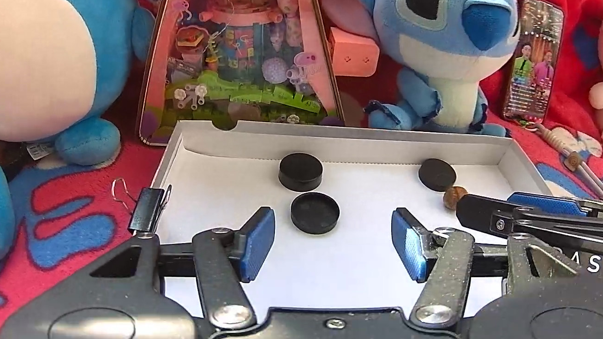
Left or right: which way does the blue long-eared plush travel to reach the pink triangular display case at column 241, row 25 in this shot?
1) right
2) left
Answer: 2
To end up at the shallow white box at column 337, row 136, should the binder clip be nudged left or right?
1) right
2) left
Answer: 1
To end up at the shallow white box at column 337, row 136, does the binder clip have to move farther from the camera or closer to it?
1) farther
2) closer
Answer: 1
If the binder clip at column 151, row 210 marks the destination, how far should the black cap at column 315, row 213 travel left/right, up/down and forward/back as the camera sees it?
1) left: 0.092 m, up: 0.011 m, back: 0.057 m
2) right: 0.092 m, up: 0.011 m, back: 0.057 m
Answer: 1
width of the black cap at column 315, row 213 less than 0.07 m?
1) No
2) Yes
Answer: 2
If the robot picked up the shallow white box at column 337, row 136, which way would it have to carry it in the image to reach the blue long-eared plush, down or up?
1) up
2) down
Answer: 1
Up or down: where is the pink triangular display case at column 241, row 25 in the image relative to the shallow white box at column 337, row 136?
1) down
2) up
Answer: 2
